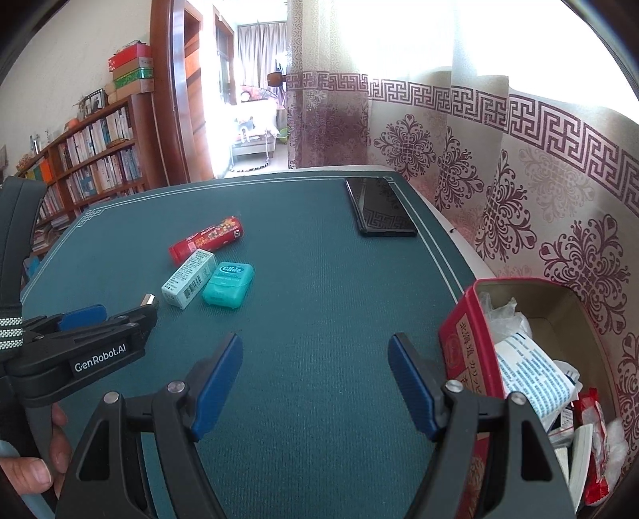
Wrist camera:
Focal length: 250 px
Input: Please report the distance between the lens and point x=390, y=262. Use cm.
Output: 26 centimetres.
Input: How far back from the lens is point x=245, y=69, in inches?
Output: It's roughly 123 inches from the lens.
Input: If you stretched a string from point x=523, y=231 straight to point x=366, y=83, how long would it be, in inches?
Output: approx 19 inches
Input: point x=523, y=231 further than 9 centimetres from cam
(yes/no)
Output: Yes.
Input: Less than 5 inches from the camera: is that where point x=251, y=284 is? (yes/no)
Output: No.
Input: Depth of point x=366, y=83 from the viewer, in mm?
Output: Maybe 442 millimetres.
